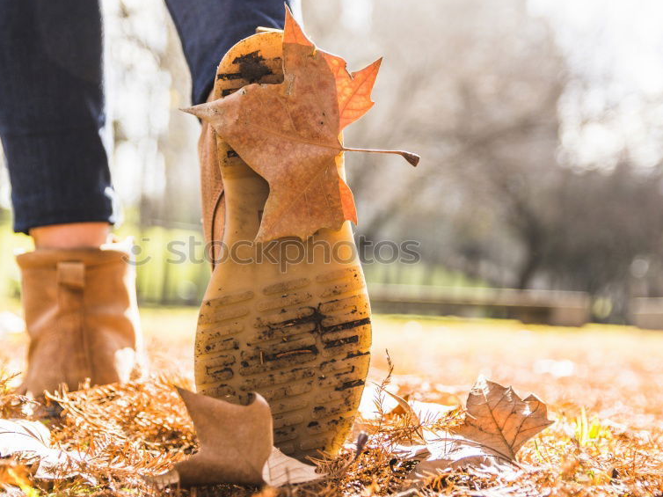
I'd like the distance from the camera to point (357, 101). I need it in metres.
about 0.493 m
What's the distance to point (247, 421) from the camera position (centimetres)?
about 41.3 cm
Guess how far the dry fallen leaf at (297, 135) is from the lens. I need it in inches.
about 18.9 in
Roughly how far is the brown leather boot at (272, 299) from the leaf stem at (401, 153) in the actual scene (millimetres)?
about 122 mm
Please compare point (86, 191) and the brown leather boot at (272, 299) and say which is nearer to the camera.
the brown leather boot at (272, 299)
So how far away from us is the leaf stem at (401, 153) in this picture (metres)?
about 0.487 m
